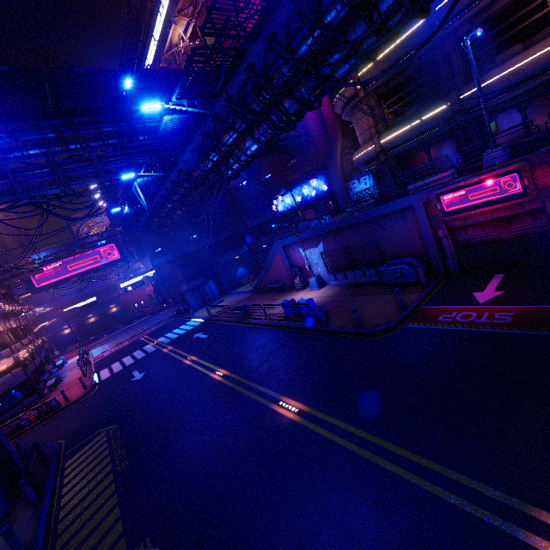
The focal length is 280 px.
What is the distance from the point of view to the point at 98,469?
11180 mm

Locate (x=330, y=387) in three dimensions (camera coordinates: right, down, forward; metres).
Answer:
(2.05, 4.15, 10.17)

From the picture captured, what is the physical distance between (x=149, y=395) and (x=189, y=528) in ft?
34.3

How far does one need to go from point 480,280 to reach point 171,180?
2040 centimetres

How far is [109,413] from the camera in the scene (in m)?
16.1

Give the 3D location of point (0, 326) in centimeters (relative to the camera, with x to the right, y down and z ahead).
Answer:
(-2395, 446, 2398)

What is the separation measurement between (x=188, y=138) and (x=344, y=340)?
13.9 metres

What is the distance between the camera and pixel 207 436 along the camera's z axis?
34.0 feet

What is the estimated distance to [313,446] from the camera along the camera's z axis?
26.0ft

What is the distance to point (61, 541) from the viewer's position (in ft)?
27.5

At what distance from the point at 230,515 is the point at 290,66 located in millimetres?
14697

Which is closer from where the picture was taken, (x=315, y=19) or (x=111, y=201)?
(x=315, y=19)

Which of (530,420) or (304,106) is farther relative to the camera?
(304,106)

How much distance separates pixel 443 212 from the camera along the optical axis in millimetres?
13781

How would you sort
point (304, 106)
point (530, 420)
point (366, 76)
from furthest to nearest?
point (366, 76)
point (304, 106)
point (530, 420)

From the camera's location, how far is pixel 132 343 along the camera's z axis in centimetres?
3328

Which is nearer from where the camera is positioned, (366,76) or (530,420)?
(530,420)

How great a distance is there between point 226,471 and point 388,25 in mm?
15004

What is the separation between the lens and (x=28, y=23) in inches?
2630

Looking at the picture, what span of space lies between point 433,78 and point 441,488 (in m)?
21.2

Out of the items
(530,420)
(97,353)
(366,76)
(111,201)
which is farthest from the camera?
(111,201)

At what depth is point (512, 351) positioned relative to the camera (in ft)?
27.2

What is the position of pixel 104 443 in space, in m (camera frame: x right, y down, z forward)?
(-8.04, 7.96, 12.97)
